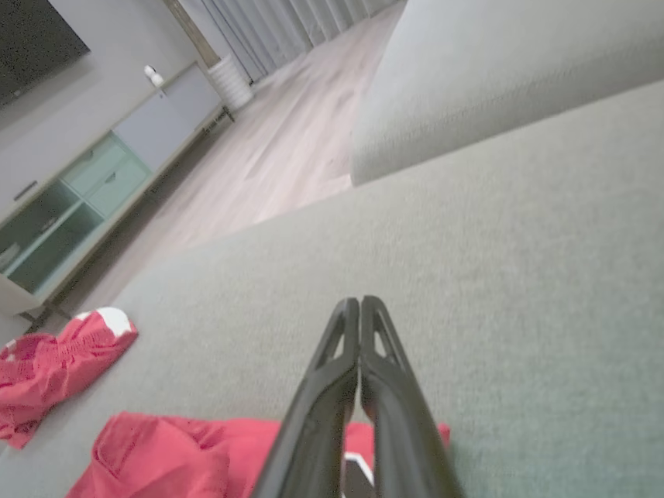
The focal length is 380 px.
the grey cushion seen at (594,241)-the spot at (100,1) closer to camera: The grey cushion seen at (594,241)
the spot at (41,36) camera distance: 2.30 metres
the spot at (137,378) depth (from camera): 0.37 metres
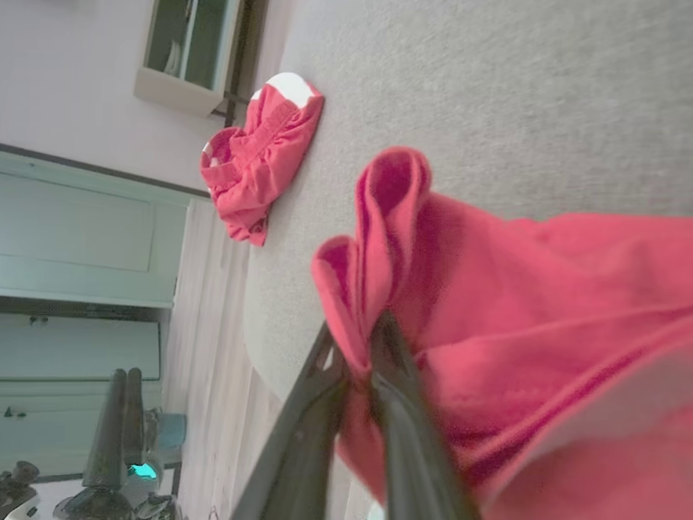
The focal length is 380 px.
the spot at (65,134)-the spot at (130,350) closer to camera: The spot at (65,134)
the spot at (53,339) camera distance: 2.86 metres
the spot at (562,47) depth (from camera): 0.14 metres
